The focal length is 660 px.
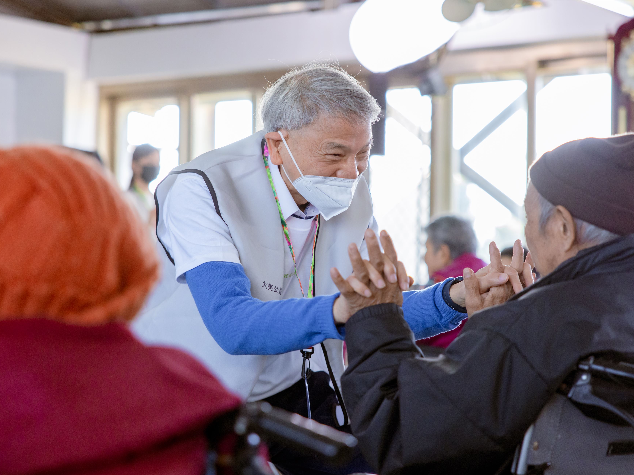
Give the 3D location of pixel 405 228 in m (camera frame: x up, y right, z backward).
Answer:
(0.07, 0.74, -5.50)

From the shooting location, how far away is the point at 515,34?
505 cm

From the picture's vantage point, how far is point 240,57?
5.81 meters

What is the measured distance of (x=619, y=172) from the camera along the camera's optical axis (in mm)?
1192

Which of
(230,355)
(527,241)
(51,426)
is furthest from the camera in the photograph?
(230,355)

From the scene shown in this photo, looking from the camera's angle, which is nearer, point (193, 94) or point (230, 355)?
point (230, 355)

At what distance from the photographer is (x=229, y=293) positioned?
151 cm

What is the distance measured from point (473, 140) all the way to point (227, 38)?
2332 millimetres

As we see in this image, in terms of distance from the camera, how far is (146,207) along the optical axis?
483 centimetres

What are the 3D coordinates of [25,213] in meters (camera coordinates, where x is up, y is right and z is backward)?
(0.03, -0.31, -0.71)

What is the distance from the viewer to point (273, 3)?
5.86m

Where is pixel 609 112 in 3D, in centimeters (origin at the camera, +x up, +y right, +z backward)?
(95, 221, -499)

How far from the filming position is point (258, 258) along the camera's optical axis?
170 centimetres

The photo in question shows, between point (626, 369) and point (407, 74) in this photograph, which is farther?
point (407, 74)

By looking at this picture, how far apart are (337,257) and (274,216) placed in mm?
241

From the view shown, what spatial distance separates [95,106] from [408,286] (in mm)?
5813

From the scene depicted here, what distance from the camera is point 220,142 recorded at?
6215 millimetres

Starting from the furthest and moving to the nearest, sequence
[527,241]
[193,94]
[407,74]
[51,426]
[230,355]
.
[193,94] > [407,74] > [230,355] > [527,241] > [51,426]

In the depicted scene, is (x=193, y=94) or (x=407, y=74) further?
(x=193, y=94)

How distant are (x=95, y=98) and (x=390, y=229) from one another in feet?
10.5

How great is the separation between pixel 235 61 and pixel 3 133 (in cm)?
236

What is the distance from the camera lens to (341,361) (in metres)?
1.86

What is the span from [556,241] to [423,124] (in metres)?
4.28
